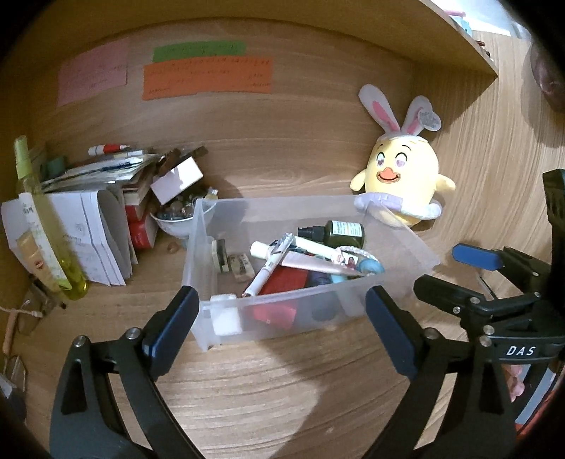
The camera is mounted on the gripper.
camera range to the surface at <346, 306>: 7 inches
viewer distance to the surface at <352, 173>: 17 inches
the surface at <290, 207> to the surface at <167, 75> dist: 11 inches
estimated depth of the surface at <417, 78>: 13 inches
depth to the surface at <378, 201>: 13 inches
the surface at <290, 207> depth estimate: 12 inches
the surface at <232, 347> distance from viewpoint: 7 inches
